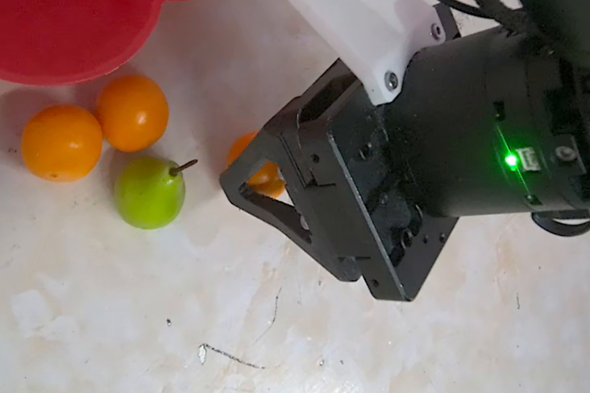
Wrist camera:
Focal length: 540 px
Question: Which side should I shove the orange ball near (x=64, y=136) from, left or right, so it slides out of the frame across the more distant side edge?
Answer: left

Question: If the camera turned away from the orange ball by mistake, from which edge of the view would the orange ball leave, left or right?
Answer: left

